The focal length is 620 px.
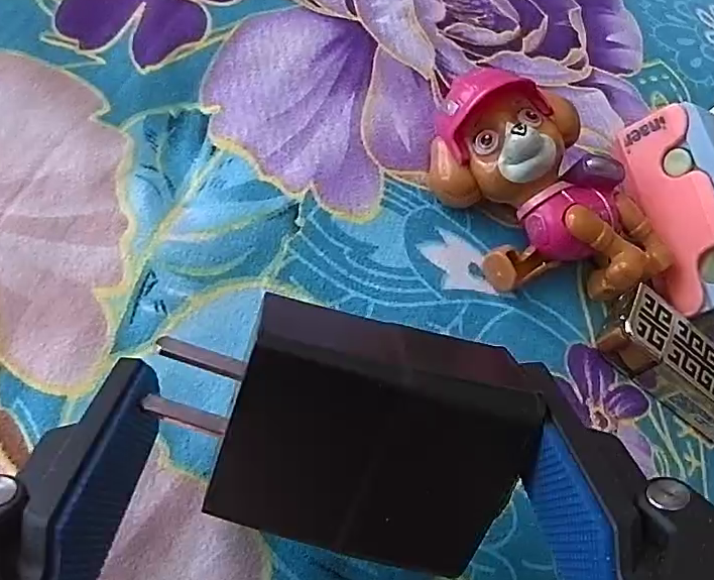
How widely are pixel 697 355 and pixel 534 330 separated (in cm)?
5.3

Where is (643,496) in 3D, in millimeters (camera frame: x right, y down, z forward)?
(41, 30, 78)

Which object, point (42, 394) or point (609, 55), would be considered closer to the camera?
point (42, 394)

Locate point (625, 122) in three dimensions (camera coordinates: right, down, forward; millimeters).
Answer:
(105, -62, 218)

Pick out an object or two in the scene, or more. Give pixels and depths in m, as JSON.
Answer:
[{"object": "black charger plug", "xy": [374, 441], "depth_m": 0.104}]

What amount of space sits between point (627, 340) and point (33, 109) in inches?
7.37

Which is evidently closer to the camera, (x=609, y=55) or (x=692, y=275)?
(x=692, y=275)

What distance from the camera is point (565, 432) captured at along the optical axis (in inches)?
3.82

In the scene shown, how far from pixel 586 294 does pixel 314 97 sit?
0.11 m

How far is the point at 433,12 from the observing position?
216mm

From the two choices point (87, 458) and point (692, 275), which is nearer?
point (87, 458)

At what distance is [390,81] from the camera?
0.20 m

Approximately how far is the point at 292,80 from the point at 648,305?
5.16 inches

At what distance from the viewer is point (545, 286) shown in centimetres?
18.0

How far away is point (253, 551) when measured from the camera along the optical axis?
13.3cm

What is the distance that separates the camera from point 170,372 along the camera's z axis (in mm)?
145

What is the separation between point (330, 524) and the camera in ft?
0.36

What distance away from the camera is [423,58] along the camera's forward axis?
20.3 cm
